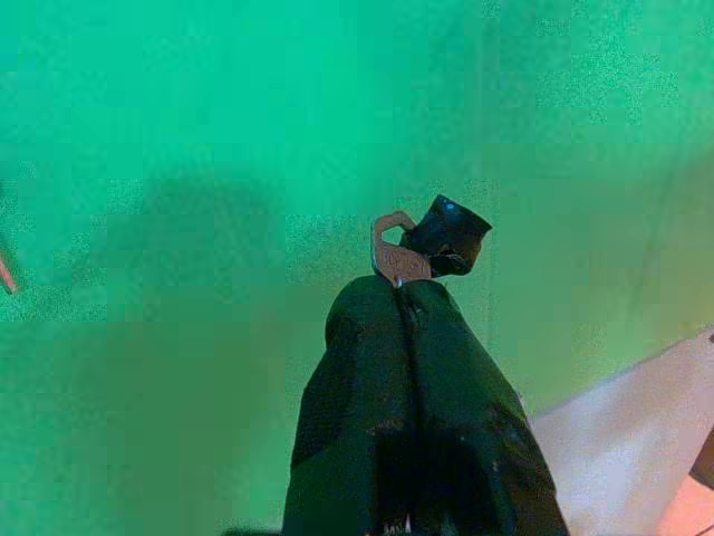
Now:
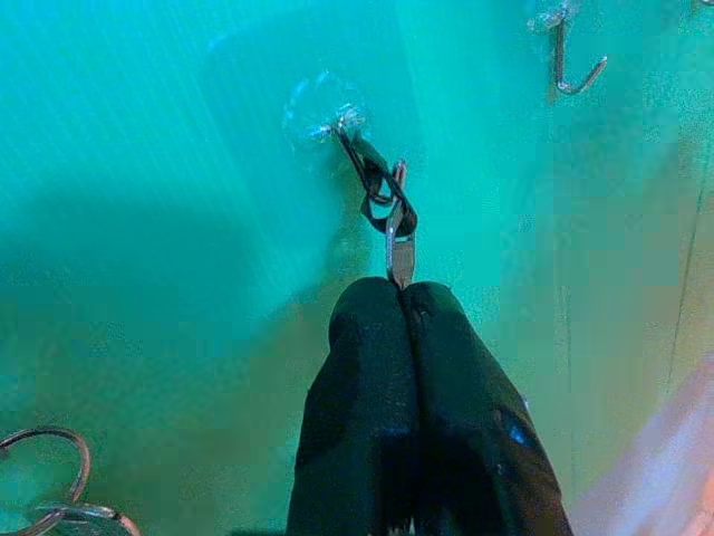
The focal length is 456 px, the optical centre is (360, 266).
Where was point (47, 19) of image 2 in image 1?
out of view
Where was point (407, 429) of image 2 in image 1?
on the gripper
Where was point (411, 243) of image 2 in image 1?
moved
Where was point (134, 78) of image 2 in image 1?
out of view
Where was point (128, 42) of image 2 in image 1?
out of view
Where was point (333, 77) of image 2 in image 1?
out of view
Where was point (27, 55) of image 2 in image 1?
out of view
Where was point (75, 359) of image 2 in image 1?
out of view
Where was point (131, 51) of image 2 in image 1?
out of view
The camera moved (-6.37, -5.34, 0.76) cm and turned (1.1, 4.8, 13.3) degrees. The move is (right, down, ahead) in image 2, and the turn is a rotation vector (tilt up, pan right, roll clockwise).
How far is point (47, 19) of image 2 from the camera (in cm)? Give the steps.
Match in image 1: out of view, so can't triangulate
Depth by eye ~ 7.3 cm
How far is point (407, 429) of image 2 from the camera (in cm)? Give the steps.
Match in image 1: it moves with the camera, so can't triangulate
Depth by eye ~ 6.0 cm
